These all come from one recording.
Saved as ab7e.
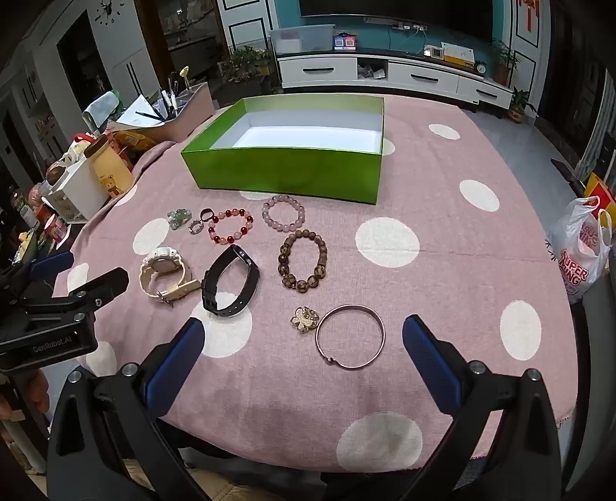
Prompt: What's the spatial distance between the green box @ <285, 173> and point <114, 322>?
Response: around 29.9 cm

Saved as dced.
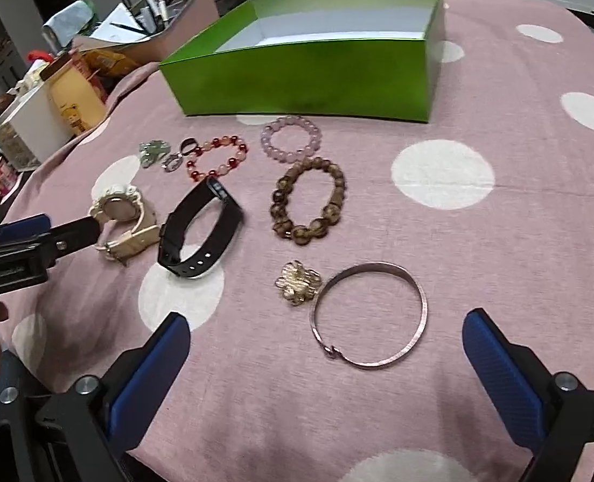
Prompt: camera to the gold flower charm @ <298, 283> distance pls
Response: around 18.0 cm

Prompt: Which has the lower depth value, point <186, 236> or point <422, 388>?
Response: point <422, 388>

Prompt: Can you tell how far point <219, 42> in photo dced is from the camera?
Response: around 36.8 cm

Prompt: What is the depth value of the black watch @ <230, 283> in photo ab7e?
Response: around 24.3 cm

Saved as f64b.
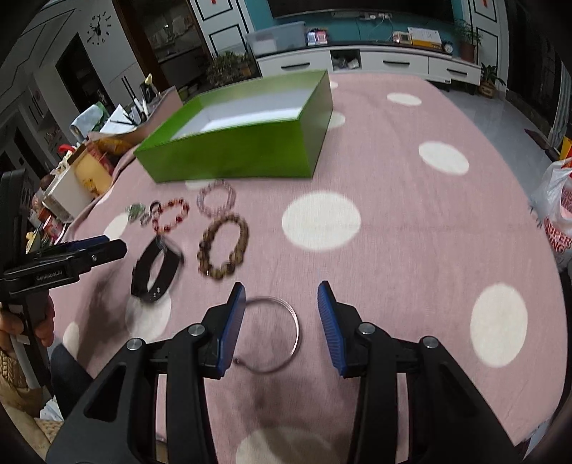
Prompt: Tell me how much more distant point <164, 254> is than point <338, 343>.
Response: around 11.4 cm

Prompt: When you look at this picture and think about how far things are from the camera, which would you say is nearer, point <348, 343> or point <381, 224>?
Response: point <348, 343>

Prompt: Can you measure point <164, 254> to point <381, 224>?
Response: around 20.1 cm

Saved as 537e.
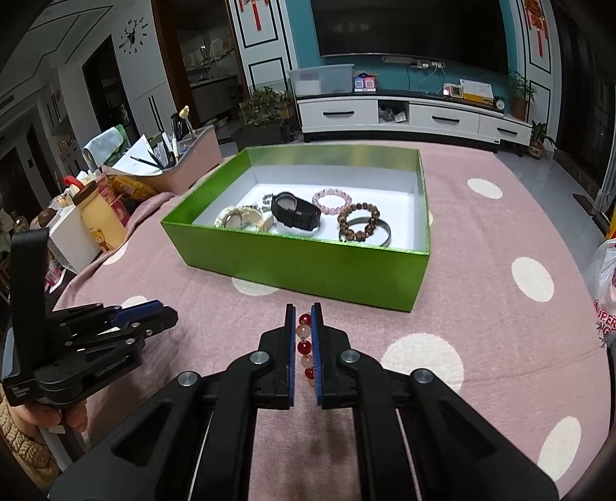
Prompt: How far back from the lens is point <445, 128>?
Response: around 139.9 cm

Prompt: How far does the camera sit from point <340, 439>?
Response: around 12.7 cm

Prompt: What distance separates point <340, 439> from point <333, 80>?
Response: around 188.5 cm

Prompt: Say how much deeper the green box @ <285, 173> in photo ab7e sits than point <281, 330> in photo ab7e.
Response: around 7.3 cm

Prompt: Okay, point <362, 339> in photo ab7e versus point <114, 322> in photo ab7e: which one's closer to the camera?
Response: point <362, 339> in photo ab7e

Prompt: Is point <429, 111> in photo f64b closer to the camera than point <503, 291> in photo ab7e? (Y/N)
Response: N

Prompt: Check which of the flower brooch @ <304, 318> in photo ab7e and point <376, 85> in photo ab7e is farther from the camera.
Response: point <376, 85> in photo ab7e

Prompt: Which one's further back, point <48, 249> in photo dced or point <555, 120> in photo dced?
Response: point <555, 120> in photo dced

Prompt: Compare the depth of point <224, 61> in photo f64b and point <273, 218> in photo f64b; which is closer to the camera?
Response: point <273, 218> in photo f64b

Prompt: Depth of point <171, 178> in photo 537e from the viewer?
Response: around 43.1 cm

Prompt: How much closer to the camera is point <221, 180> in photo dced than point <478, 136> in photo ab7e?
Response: 11.0 cm

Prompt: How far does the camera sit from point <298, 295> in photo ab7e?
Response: around 22.7 cm

